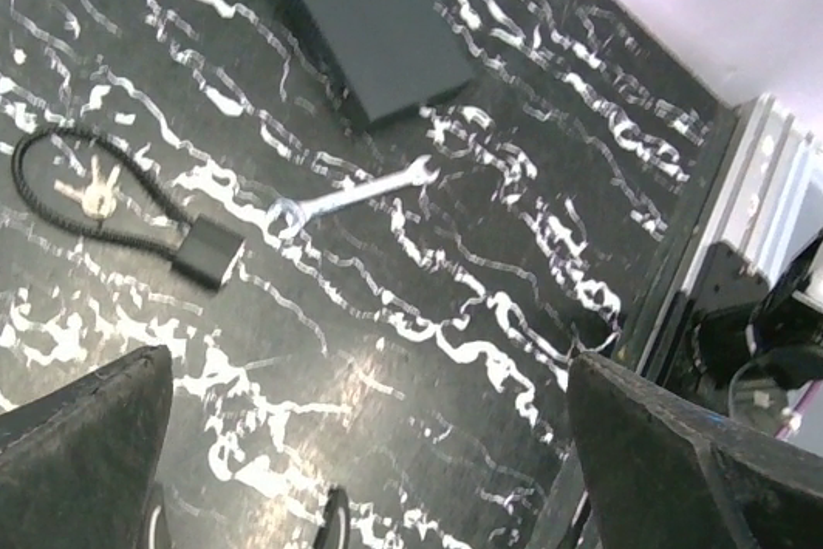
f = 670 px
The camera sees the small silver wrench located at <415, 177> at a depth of 48.4 centimeters.
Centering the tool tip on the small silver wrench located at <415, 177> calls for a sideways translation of 2.9 centimeters to the right.
